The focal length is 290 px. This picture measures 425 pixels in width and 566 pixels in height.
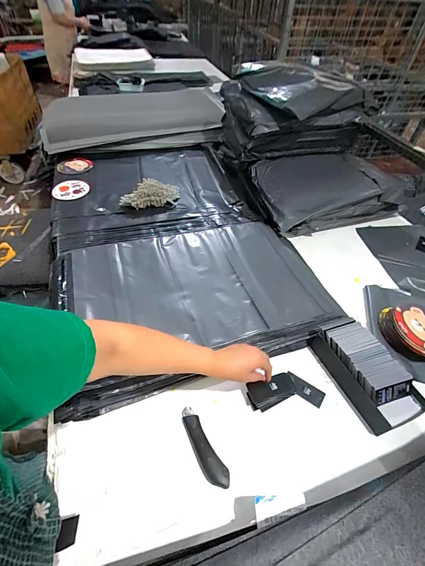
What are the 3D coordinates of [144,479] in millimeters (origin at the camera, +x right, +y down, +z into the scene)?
(-118, 341, 498)

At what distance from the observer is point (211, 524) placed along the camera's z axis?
17.88 inches

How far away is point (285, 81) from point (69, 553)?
1357mm

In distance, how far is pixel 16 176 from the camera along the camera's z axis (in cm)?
223.8

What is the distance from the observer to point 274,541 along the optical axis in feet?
1.181

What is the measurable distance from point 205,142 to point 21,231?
2.919 feet

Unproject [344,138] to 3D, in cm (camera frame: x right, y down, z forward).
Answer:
(51.1, -56.2, 111.7)

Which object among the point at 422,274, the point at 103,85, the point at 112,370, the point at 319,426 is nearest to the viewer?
the point at 112,370

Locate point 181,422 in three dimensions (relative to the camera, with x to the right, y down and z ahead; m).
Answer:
(-0.060, 0.271, 0.560)

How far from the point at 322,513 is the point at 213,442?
0.715 ft

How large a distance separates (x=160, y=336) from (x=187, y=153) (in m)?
1.085

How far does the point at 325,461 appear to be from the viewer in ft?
1.736

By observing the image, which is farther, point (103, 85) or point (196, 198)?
point (103, 85)

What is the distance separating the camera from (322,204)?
93.5 cm

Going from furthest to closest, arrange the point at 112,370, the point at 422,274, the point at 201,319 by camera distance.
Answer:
1. the point at 422,274
2. the point at 201,319
3. the point at 112,370

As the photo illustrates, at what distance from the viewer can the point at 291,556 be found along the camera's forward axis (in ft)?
1.153

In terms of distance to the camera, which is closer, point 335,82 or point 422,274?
point 422,274

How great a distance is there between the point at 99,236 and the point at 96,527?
2.324 feet

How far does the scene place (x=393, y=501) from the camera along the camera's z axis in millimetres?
395

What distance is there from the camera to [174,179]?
1187mm

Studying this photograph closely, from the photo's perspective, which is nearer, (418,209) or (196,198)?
(196,198)

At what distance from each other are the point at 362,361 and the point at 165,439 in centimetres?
41.8

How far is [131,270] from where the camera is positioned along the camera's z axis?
0.776 m
